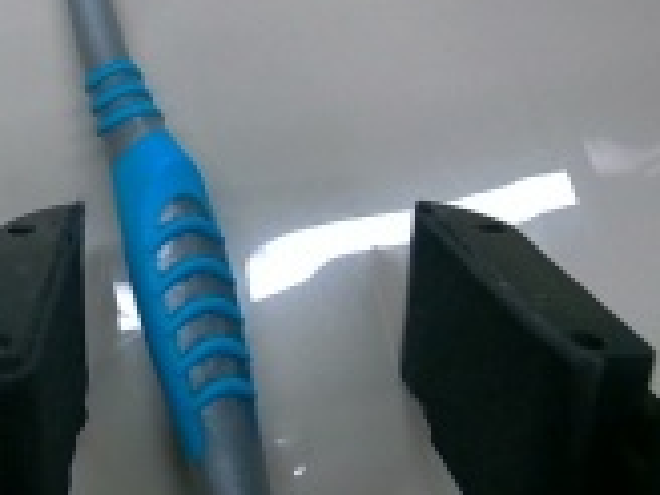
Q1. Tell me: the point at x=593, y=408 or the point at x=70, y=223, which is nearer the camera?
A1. The point at x=593, y=408

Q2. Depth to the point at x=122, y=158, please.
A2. Approximately 0.106 metres

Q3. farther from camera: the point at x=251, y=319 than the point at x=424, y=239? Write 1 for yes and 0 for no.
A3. 1

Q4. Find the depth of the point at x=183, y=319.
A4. Approximately 0.101 metres

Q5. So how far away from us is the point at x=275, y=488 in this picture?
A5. Approximately 0.111 metres

